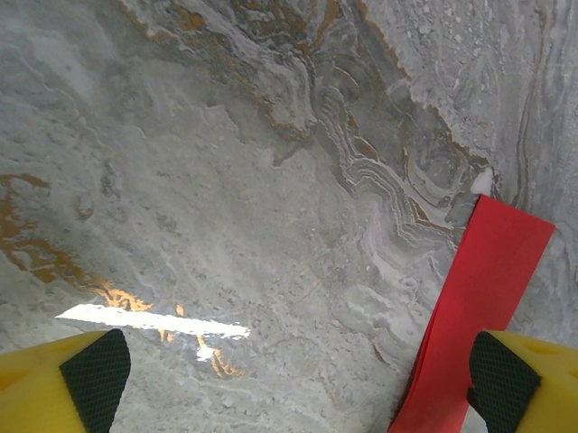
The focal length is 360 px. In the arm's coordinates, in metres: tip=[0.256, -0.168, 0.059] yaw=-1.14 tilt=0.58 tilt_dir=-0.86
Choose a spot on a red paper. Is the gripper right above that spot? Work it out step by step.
Red paper: at (504, 241)
Where the gripper would land: (228, 279)
Error right in the image ≈ 0.185 m
Error up in the image ≈ -0.021 m (as if seen from straight overhead; perspective puts the point's pixel above the landing spot)
Image right, in the arm's axes = (cos(yaw), sin(yaw)) = (cos(-1.14), sin(-1.14)) = (0.418, -0.909)
Image up, in the arm's axes = (-sin(yaw), cos(yaw)) = (0.909, 0.418)
Move = error right × image right + error up × image up = 0.185 × (0.418, -0.909) + (-0.021) × (0.909, 0.418) = (0.058, -0.177) m
Goal = tip + move = (0.256, -0.168) + (0.058, -0.177) = (0.314, -0.345) m
Distance to move = √(0.058² + (-0.177)²) = 0.186 m
Lined up (within 0.02 m)? 0.186 ≥ 0.02, so no
